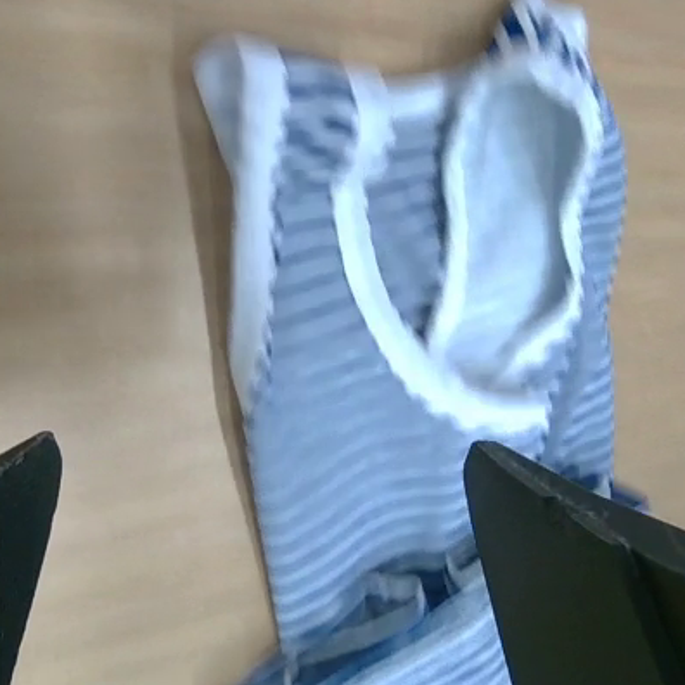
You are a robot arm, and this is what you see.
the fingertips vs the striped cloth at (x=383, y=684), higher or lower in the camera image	Higher
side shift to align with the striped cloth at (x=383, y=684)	Right 44 millimetres
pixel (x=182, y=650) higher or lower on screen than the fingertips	Lower
